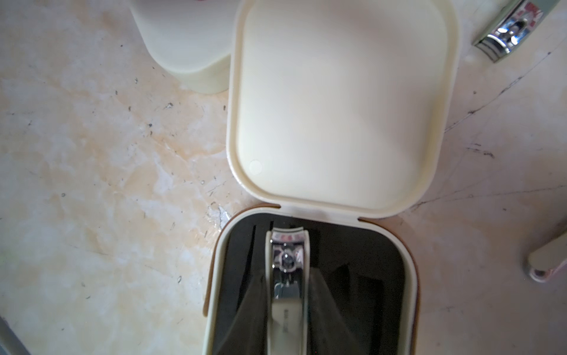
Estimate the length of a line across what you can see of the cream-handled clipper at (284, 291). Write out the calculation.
True span ≈ 1.7 cm
Edge pixels: (266, 291), (307, 291)
Span in the image = 307 − 266 = 41 px
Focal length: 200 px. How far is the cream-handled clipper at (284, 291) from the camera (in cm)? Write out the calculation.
Depth = focal length × true span / span in the image = 200 × 1.7 / 41 = 8.3 cm
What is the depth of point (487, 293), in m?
0.117
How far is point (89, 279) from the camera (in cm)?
13.9
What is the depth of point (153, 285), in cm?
13.5
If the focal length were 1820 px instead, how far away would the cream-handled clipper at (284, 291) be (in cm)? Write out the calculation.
Depth = focal length × true span / span in the image = 1820 × 1.7 / 41 = 75.5 cm
